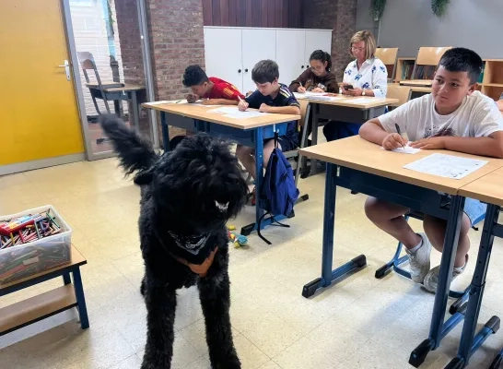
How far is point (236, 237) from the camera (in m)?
2.508
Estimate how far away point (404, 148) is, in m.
1.722
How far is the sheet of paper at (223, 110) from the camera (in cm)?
298.8
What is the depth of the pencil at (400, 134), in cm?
188.7
